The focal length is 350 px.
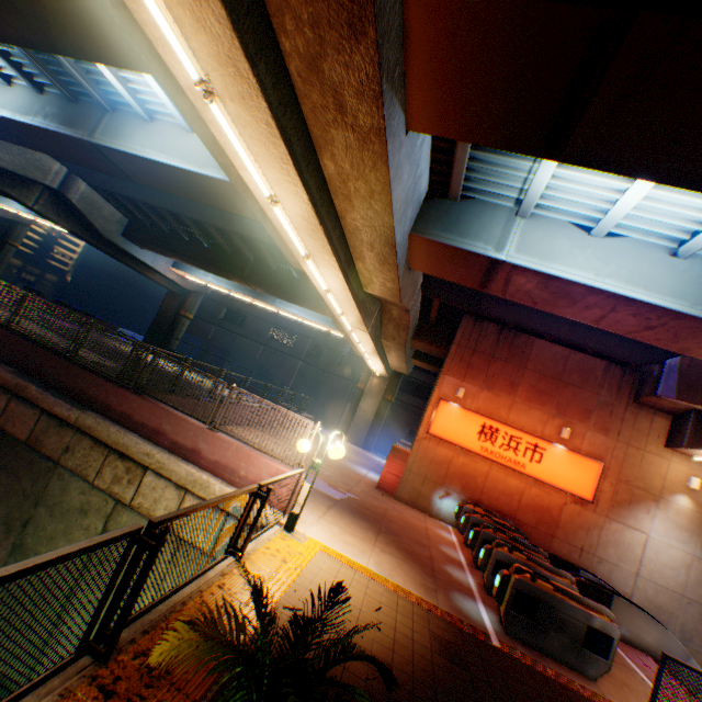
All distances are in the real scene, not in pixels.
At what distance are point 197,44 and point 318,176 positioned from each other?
279 cm

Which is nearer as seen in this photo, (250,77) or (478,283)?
(250,77)

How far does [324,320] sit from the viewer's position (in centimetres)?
2706

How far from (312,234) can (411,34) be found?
425 centimetres

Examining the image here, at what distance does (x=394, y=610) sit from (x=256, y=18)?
8732mm

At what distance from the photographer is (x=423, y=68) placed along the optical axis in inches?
197

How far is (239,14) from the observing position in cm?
390

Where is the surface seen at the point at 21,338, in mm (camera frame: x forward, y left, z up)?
(10359, 9728, 372)

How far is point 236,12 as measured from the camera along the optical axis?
3.85 metres

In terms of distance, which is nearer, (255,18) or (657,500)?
(255,18)

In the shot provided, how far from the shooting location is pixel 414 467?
15.2m

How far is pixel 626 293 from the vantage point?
809cm

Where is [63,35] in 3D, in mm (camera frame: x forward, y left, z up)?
(7469, 6127, 6710)

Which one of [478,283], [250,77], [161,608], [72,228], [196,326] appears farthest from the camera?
[196,326]

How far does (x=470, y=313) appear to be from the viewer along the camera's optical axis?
663 inches

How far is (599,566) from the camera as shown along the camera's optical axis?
13.4 metres

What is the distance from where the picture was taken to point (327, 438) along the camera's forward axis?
25781mm

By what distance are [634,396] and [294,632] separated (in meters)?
16.6

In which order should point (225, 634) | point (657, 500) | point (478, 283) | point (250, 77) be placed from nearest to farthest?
1. point (225, 634)
2. point (250, 77)
3. point (478, 283)
4. point (657, 500)

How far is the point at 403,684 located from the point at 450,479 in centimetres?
1122

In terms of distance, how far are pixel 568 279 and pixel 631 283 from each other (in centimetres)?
132

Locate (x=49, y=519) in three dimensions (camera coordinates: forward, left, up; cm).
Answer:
(876, 751, -420)

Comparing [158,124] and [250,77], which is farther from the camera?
[158,124]
